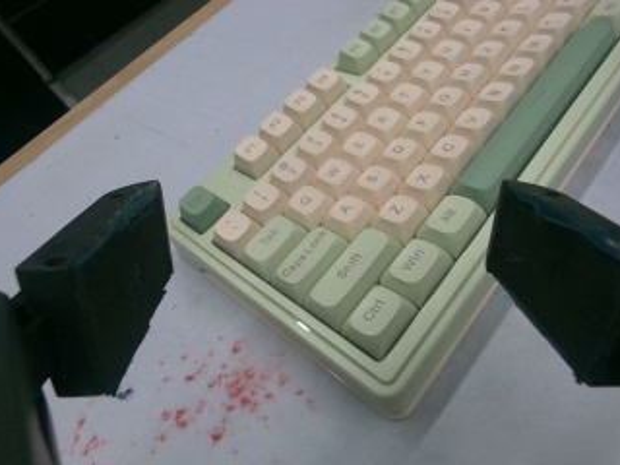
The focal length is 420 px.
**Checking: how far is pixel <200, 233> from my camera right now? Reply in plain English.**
I'd say 19.7 cm.

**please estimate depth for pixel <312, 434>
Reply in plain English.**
Roughly 15.4 cm.

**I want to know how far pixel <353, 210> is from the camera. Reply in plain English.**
Estimated at 17.2 cm.

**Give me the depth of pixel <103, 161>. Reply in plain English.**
Maybe 33.1 cm.

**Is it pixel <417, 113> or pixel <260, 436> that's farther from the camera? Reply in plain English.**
Pixel <417, 113> is more distant.

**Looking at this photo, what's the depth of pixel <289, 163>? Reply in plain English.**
Roughly 19.7 cm from the viewpoint.

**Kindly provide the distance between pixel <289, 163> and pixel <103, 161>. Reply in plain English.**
I'd say 20.6 cm.

